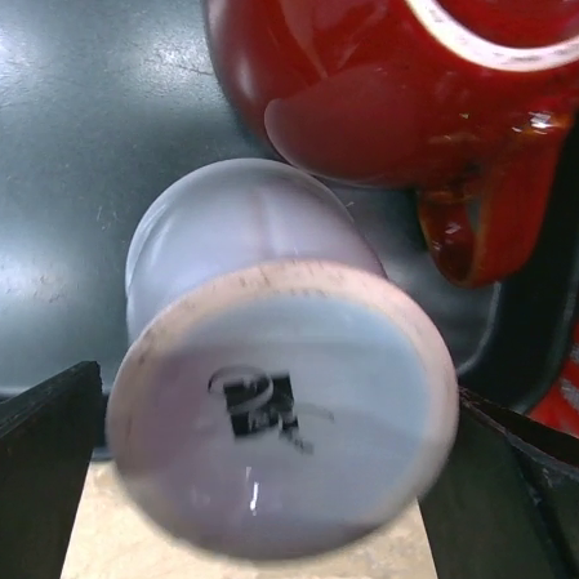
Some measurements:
(1) Which way should the handle be pushed to move it toward the middle of the photo, left or right? Answer in JSON.
Solution: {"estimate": "left"}
(2) Which image direction, right or left, takes a centred tool toward the handle? Answer in JSON.
Solution: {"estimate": "right"}
(3) Scanning the image from right to left, is the white ceramic mug at [283, 413] passed before the red glazed mug at [449, 97]? Answer in JSON.
Solution: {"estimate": "no"}
(4) If a printer prints this photo starting from its bottom edge, which of the red glazed mug at [449, 97] or the handle gets printed first? Answer in JSON.
Solution: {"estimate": "the handle"}
(5) In a 1x2 grid whose cells are indexed by decreasing x, which cell contains the black plastic tray at [10, 129], column 1 or column 0? Answer in JSON.
Solution: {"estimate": "column 1"}
